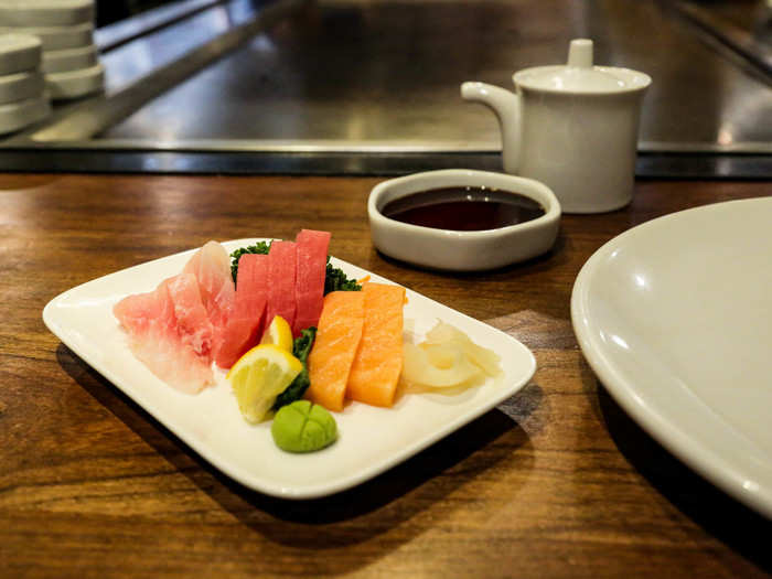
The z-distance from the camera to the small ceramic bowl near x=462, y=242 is 53.9 cm.
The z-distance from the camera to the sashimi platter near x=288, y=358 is 43.0 cm.
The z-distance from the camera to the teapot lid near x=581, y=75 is 60.9 cm.
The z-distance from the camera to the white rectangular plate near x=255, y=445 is 41.4 cm.
